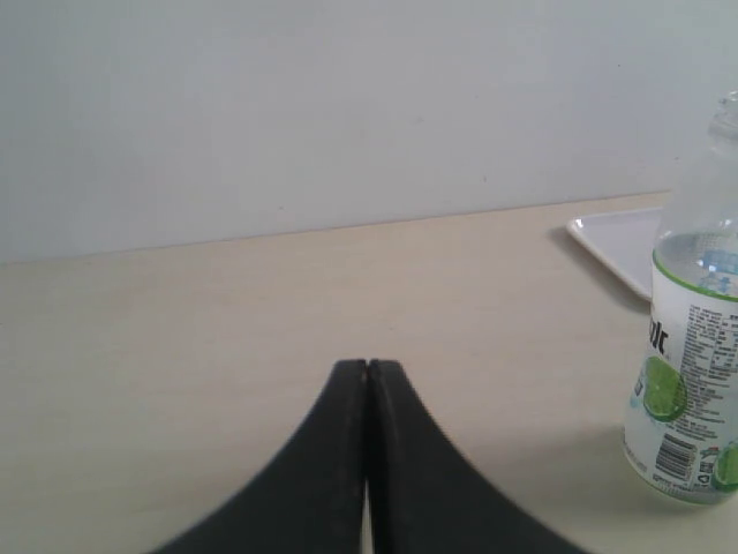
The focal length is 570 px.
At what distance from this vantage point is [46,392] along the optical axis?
0.457 metres

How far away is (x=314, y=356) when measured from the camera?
1.549ft

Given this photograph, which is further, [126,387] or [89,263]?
[89,263]

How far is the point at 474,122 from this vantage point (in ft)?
2.229

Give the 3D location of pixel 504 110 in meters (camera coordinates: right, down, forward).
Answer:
(0.164, -0.168, 0.678)

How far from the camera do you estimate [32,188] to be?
62.4 cm

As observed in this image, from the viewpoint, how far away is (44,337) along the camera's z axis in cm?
52.9

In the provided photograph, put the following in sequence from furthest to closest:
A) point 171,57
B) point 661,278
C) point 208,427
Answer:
point 171,57 > point 208,427 > point 661,278

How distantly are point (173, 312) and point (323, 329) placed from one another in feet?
0.506

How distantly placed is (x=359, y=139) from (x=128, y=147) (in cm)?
25.3

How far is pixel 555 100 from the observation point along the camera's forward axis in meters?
0.683

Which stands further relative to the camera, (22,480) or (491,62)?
(491,62)

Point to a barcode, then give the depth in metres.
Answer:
(675, 455), 0.321 metres

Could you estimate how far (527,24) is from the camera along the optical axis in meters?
0.636

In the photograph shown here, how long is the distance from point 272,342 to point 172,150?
0.268 m

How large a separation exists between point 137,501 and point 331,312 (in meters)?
0.229

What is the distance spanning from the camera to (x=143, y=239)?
67.3 cm

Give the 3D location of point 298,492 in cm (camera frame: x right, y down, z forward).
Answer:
(-0.8, 2.8, 6.6)
